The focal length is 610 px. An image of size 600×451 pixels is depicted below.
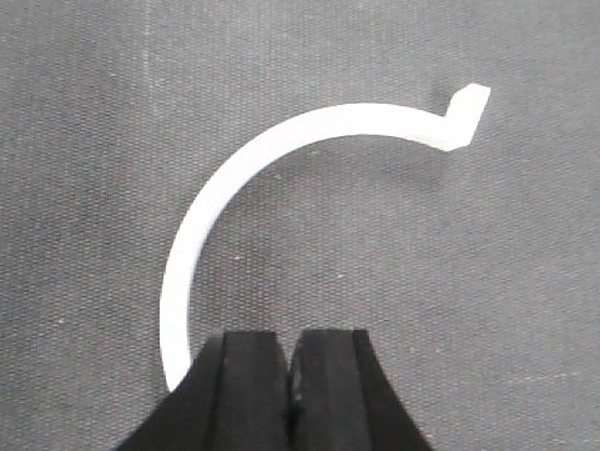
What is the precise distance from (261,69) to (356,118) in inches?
1.95

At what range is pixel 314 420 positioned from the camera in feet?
0.266

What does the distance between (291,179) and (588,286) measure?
0.129 meters

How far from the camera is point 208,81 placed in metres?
0.252

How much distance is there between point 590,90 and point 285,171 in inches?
5.43

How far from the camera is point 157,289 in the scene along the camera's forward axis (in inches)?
9.50

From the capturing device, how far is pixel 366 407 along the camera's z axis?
0.085m

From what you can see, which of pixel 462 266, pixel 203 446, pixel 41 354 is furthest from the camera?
pixel 462 266

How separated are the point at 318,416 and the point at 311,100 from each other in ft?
0.625

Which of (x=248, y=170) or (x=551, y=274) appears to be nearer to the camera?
(x=248, y=170)

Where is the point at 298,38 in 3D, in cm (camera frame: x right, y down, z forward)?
(-0.1, -8.0, 25.9)

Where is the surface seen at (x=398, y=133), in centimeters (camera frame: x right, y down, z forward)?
(4.0, -3.7, 24.8)

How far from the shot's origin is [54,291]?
0.776 feet

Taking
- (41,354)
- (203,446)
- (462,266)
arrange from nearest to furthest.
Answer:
(203,446) → (41,354) → (462,266)

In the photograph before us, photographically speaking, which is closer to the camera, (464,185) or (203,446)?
(203,446)

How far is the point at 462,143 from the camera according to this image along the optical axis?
0.783 ft

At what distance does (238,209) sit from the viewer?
9.76 inches

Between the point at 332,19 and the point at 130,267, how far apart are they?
0.134 m

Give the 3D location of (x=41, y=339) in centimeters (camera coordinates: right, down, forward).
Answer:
(-9.8, 4.3, 23.4)

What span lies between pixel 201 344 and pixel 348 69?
12.8 cm

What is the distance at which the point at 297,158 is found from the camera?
25.3 centimetres

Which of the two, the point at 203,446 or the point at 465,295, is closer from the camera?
the point at 203,446

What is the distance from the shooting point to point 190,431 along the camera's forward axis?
79 mm
